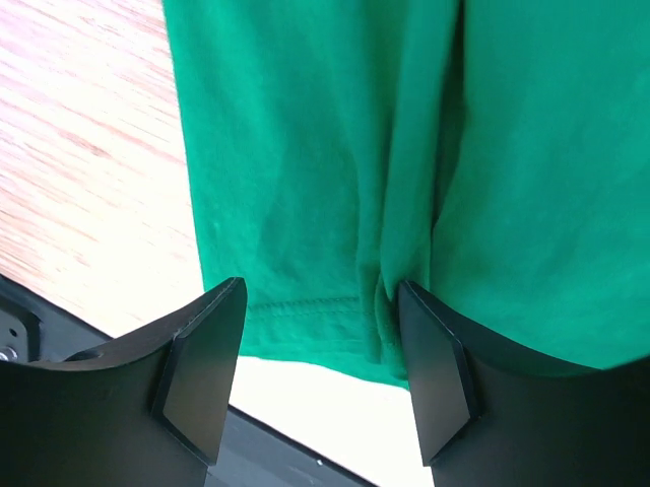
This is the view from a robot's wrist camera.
Tell me: the spot at (x=515, y=158) or the spot at (x=534, y=337), which is nearer the camera?
A: the spot at (x=534, y=337)
B: the spot at (x=515, y=158)
Answer: B
The spot at (x=356, y=330) vs the spot at (x=72, y=194): is the first one nearer the camera?
A: No
B: Yes
Answer: B
What's the camera's distance to the spot at (x=298, y=121)?
A: 30.9 centimetres
B: 21.0 centimetres
C: 14.3 centimetres
Answer: C
Depth to the spot at (x=534, y=148), please.
A: 23.0 centimetres
B: 12.6 centimetres
Answer: B
